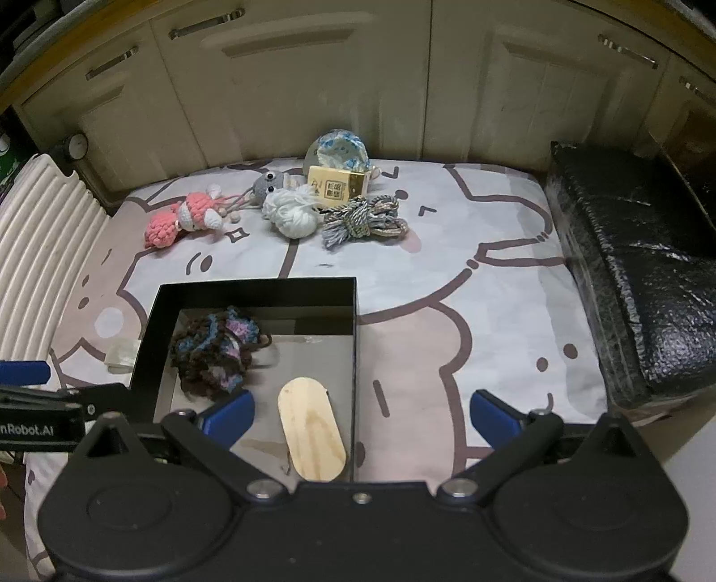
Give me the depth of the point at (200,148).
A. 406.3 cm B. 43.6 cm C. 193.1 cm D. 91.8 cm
B
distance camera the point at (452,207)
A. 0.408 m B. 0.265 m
A
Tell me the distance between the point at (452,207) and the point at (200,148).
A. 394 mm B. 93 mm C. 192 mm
A
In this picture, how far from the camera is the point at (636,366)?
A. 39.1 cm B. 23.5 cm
B
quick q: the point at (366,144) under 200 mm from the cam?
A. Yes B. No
B
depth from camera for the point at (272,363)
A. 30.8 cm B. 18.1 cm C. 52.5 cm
A
